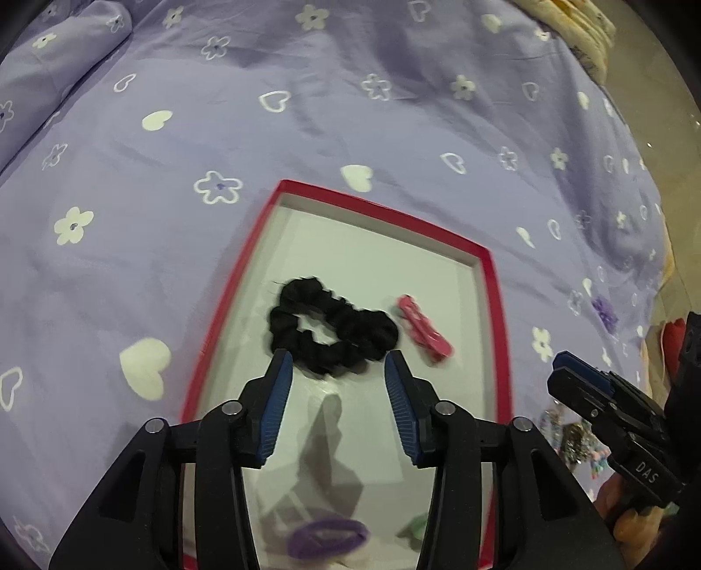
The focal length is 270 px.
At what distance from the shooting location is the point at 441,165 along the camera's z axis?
297 mm

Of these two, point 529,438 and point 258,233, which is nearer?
point 529,438

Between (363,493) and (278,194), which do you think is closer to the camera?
(363,493)

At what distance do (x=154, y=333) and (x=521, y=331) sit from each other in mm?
323

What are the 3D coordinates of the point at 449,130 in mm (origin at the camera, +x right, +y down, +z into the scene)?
(162, -230, 321)

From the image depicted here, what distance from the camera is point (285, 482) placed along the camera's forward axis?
12.6 cm

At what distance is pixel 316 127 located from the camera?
10.40 inches

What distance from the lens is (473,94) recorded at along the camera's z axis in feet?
0.968

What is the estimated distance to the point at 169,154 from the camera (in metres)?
0.198

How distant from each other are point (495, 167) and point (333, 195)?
0.291m

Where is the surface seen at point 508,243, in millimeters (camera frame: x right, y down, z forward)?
(212, -56, 285)

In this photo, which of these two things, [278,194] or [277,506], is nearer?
[277,506]

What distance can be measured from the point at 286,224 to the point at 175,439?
7.23 inches

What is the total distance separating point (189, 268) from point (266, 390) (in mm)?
122

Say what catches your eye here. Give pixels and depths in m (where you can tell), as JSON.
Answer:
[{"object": "purple clip", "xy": [326, 537]}, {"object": "black scrunchie", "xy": [332, 329], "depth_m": 0.179}, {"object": "pink clip", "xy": [423, 329], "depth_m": 0.192}, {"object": "white tray", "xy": [497, 307], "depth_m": 0.208}, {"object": "bed", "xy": [306, 109], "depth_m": 0.263}]

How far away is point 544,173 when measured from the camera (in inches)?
14.00

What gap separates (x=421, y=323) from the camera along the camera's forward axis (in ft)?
0.639

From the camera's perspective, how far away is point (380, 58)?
26.5 cm
